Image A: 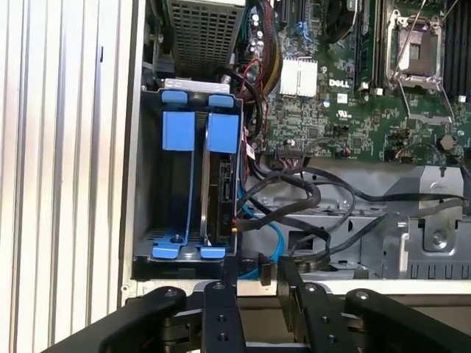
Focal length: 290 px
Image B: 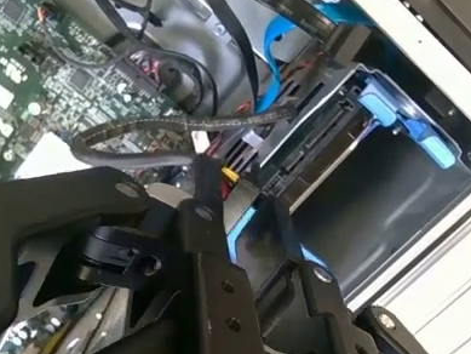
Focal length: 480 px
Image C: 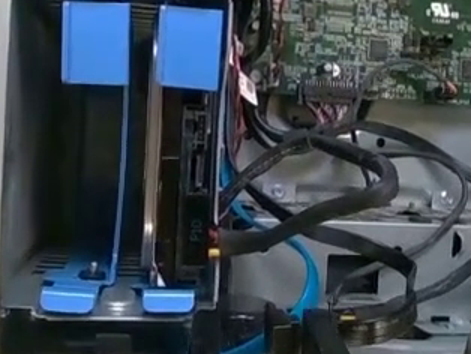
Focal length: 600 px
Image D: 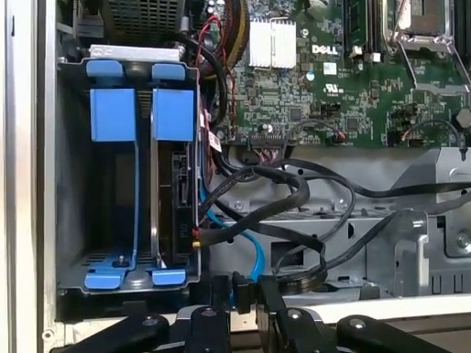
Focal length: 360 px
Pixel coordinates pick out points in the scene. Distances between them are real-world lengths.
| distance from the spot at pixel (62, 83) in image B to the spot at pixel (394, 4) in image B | 235mm |
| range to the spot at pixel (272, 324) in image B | 118mm |
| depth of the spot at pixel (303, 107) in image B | 216mm |
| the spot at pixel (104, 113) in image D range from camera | 174mm |
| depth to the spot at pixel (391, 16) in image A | 363mm |
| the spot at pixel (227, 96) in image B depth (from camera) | 338mm |
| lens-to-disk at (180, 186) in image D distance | 186mm |
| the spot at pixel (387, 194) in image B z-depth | 255mm |
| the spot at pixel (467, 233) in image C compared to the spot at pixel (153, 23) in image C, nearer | the spot at pixel (153, 23) in image C |
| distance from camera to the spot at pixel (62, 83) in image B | 331mm |
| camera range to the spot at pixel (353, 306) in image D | 188mm |
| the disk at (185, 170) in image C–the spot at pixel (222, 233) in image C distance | 24mm |
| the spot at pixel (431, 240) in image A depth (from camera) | 285mm |
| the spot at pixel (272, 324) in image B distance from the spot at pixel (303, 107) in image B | 120mm |
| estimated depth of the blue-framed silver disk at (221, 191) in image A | 203mm |
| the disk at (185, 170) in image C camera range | 194mm |
